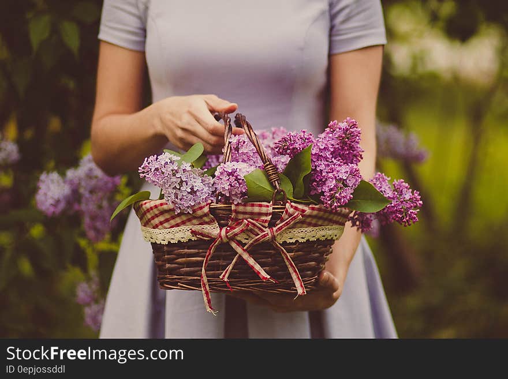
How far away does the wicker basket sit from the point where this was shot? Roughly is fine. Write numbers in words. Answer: One hundred twenty-eight centimetres.
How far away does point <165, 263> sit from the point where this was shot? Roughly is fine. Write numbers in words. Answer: One hundred thirty-three centimetres.
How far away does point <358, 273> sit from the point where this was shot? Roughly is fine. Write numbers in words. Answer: One hundred sixty-five centimetres.
